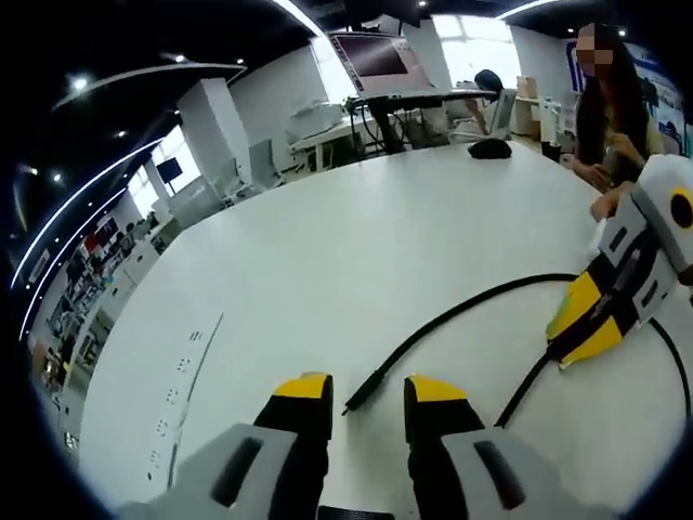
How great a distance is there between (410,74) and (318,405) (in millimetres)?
812

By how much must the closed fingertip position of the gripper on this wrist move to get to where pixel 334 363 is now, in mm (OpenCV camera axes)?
(-19, 19, 29)

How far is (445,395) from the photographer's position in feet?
0.270

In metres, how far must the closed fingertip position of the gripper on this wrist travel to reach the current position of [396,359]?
0.032

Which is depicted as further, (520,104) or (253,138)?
(253,138)

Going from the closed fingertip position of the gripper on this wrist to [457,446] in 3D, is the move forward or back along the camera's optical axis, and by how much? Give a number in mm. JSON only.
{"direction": "back", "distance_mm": 75}

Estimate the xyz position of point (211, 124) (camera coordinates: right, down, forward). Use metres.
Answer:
(-2.320, -2.173, 2.371)

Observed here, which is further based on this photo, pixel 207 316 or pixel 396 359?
pixel 207 316

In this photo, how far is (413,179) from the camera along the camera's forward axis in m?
0.356

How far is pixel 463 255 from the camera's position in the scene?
19.8 cm

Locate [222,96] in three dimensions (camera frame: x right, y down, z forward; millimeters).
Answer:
(-2289, -2745, 2361)

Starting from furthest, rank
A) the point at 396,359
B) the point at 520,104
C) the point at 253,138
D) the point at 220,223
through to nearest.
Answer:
the point at 253,138
the point at 520,104
the point at 220,223
the point at 396,359

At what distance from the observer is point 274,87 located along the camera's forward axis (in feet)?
10.077

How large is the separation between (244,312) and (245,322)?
17 millimetres

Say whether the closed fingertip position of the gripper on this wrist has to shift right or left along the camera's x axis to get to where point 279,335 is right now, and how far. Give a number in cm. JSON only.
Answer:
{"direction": "left", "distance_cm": 7.2}

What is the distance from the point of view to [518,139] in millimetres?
2948

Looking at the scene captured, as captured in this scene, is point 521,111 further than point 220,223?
Yes

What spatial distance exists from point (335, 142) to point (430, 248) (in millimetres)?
1878

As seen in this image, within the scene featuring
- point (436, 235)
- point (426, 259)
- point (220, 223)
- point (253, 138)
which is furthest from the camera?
point (253, 138)

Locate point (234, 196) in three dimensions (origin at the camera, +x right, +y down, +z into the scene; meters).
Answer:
(-1.287, -0.699, 1.924)

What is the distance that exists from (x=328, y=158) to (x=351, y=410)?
1917mm

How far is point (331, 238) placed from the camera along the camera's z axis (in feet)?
0.922

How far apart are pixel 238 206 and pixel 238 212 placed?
0.274 feet

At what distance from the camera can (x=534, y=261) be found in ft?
0.542

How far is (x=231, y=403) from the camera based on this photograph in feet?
0.463

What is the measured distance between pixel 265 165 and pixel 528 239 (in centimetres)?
203.5

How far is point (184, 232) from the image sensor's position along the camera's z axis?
661mm
